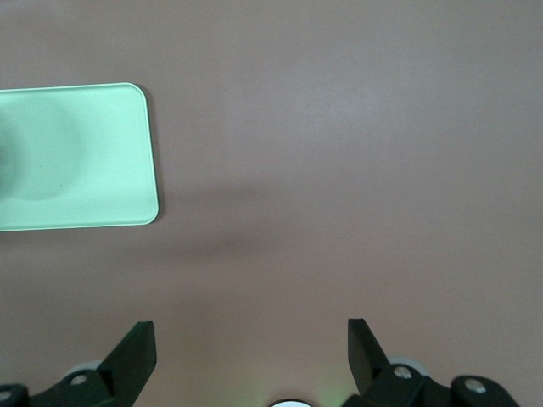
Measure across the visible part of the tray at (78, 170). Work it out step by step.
Real size ≈ 26.8 cm
Edge pixels: (73, 87), (79, 226)
Size in pixels = √((79 − 73)² + (226 − 87)²) = 139 px
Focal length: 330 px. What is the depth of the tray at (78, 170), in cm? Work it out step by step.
Distance = focal length × real size ÷ size in pixels = 330 × 26.8 ÷ 139 = 63.6 cm
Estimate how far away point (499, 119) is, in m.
0.592
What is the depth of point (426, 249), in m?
0.644
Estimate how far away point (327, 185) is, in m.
0.626
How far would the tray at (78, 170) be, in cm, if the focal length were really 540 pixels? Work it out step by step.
Distance = focal length × real size ÷ size in pixels = 540 × 26.8 ÷ 139 = 104.1 cm
